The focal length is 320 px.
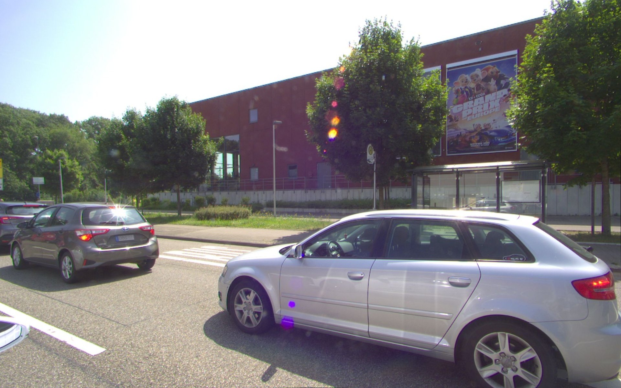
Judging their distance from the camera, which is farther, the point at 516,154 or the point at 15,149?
the point at 15,149

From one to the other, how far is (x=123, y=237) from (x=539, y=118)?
11622 mm

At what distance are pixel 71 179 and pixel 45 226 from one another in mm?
43164

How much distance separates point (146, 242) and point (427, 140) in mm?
10274

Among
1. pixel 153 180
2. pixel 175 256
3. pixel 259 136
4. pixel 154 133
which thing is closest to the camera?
pixel 175 256

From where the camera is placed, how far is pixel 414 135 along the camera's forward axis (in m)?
12.0

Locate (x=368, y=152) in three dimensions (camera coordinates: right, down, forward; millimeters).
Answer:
(2245, -1787, 12420)

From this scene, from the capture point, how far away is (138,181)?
25.3 m

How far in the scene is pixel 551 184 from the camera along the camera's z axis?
61.5ft

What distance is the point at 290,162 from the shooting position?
3054 centimetres

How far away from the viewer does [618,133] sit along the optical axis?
30.6 ft

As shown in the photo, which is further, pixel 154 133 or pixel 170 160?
pixel 170 160

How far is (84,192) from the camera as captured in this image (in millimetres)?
69397

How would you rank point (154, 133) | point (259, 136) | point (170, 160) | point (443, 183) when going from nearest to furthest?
point (154, 133)
point (170, 160)
point (443, 183)
point (259, 136)

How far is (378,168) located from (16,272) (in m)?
11.3

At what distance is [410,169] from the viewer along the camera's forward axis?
1268cm

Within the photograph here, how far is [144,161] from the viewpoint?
20.3 meters

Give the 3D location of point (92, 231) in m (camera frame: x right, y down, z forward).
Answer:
(-4.15, 0.58, 6.04)

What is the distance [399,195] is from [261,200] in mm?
13237

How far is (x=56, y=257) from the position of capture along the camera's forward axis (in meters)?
6.36

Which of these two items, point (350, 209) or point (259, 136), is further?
point (259, 136)

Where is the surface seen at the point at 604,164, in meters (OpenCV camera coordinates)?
(9.63, -1.12, 10.41)

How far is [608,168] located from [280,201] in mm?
22287
